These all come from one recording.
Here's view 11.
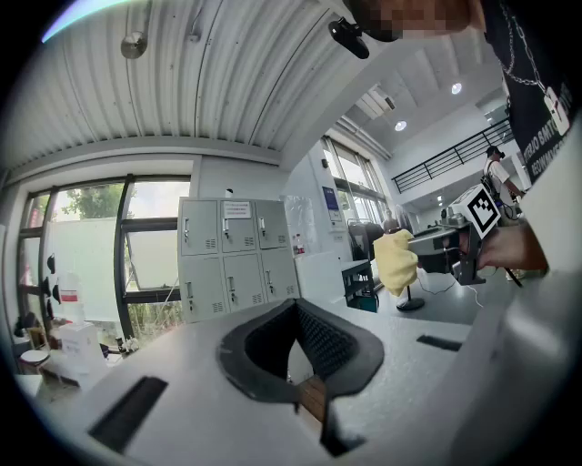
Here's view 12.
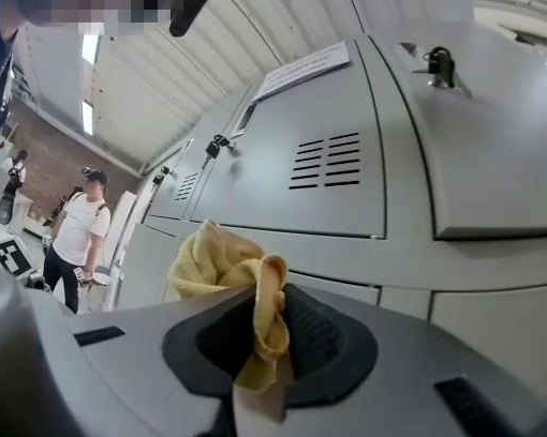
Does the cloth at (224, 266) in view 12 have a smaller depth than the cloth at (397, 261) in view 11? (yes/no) Yes.
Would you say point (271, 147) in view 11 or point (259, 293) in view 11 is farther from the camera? Point (271, 147) in view 11.
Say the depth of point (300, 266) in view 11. 1.20 m.
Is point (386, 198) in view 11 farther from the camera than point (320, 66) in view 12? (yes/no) Yes.
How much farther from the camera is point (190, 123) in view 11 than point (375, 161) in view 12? 1.06 m.
